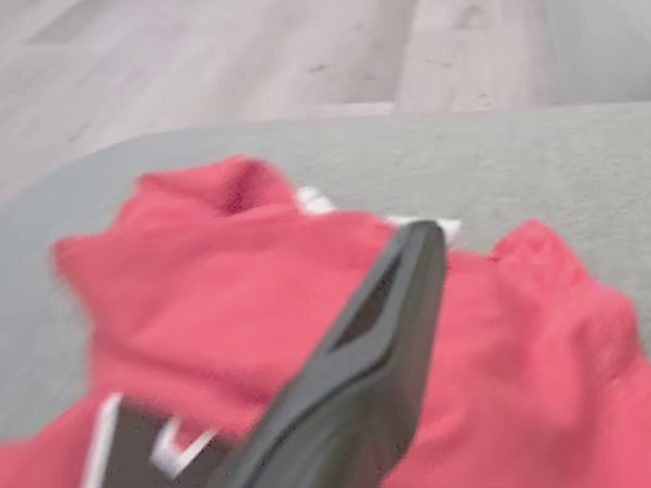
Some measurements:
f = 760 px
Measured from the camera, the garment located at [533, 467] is 0.17 meters away.
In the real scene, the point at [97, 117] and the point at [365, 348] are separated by 1.34 meters, point to point.
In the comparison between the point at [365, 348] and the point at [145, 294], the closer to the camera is the point at [365, 348].
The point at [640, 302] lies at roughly 0.25 meters from the camera.
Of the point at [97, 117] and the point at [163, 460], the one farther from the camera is the point at [97, 117].
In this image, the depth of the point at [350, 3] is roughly 1.65 meters.
